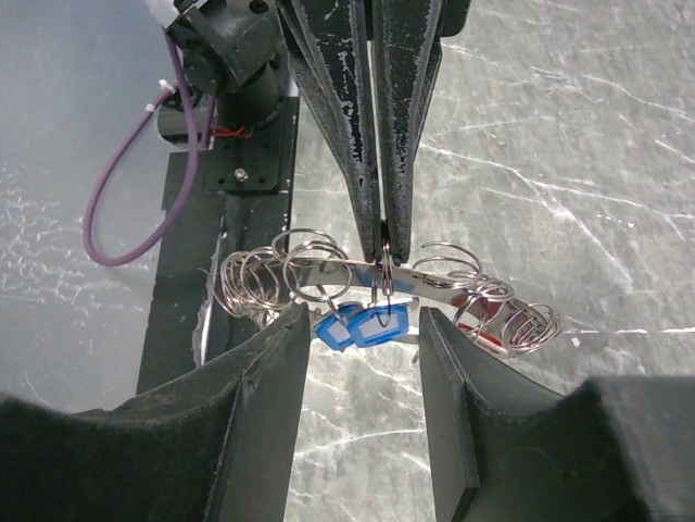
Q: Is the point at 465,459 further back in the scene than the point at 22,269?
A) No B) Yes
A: A) No
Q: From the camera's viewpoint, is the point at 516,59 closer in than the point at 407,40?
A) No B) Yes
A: A) No
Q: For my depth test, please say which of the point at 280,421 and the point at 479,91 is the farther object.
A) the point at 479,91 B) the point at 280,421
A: A) the point at 479,91
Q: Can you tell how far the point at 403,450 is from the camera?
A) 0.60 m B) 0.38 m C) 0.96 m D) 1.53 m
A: B) 0.38 m
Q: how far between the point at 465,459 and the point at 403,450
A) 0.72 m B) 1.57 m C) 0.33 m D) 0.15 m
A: C) 0.33 m
